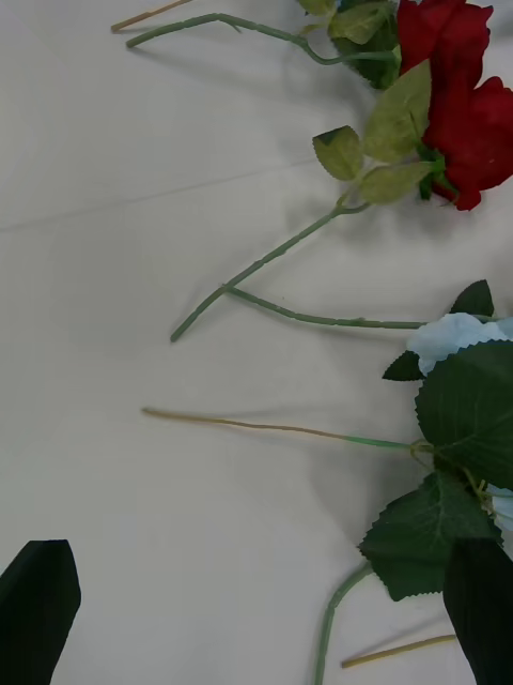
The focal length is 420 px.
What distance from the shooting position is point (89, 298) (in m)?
0.340

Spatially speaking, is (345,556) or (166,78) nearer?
(345,556)

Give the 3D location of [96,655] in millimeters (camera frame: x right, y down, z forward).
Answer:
(-109, 220, 293)

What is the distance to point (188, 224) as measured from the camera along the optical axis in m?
0.349

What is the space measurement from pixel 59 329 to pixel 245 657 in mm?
279

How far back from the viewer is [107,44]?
1.258 feet

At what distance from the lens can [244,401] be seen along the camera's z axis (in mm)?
323

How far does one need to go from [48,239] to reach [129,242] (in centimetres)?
6.9

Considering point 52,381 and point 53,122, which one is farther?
point 53,122

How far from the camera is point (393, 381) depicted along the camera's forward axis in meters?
0.323

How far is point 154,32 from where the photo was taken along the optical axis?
38.4 cm

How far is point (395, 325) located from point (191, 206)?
0.635 ft

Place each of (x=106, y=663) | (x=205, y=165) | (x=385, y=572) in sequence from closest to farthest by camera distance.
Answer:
(x=385, y=572) → (x=106, y=663) → (x=205, y=165)

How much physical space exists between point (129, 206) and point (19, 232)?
0.096 meters

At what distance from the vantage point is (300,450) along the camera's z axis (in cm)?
31.5

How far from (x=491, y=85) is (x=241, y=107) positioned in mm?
195

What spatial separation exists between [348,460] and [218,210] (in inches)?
8.89

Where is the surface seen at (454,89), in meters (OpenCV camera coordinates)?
(0.148, -0.184, 0.301)

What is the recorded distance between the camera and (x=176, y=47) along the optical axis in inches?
15.00

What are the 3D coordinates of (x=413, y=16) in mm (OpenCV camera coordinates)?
(120, -243, 308)

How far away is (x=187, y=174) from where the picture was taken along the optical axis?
1.173 ft

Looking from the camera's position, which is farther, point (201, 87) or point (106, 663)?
point (201, 87)

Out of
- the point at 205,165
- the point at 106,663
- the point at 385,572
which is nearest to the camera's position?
the point at 385,572
